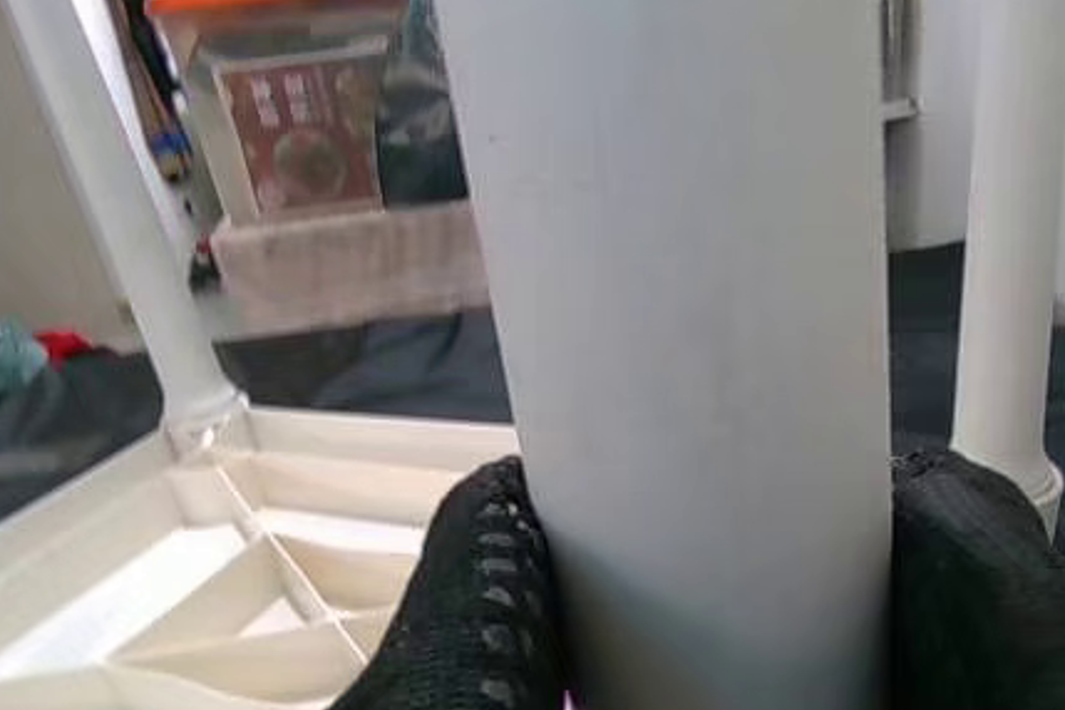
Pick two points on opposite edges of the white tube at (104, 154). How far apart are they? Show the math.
Physical size ≈ 3.3 cm
Edges: (68, 169), (127, 145)
Apparent size = √((127 − 68)² + (169 − 145)²) = 64 px
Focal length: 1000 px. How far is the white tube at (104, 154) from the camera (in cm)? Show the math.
Distance = focal length × physical size ÷ apparent size = 1000 × 3.3 ÷ 64 = 51.6 cm
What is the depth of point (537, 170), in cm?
7.1
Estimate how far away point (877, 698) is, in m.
0.09
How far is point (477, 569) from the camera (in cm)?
7.7
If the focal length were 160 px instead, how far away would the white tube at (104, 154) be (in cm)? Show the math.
Distance = focal length × physical size ÷ apparent size = 160 × 3.3 ÷ 64 = 8.2 cm
